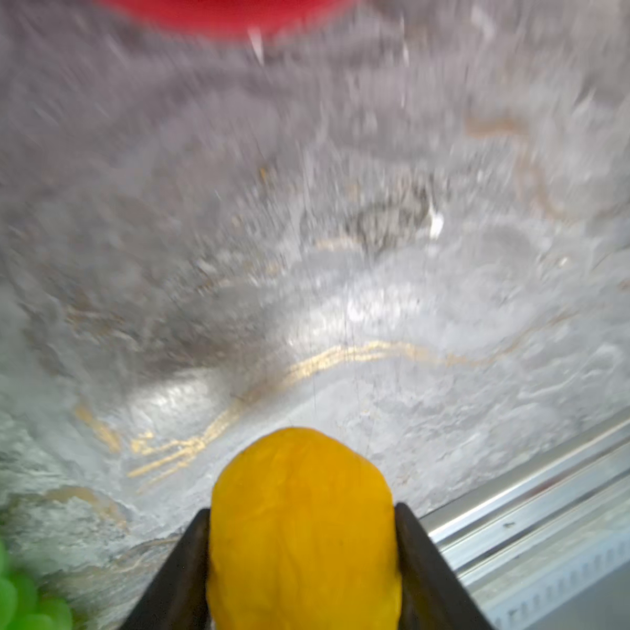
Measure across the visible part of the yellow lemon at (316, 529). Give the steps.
Real span ≈ 4.1 cm
Edge pixels: (210, 529), (395, 529)
Span in the image = 395 - 210 = 185 px
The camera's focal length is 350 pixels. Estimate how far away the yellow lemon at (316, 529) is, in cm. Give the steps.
Distance from the camera = focal length * real span / span in the image = 350 * 4.1 / 185 = 7.8 cm
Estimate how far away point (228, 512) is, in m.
0.078
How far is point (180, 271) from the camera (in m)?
0.123
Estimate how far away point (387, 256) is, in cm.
14.3
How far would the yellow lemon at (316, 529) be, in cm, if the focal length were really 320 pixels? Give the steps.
Distance from the camera = focal length * real span / span in the image = 320 * 4.1 / 185 = 7.1 cm
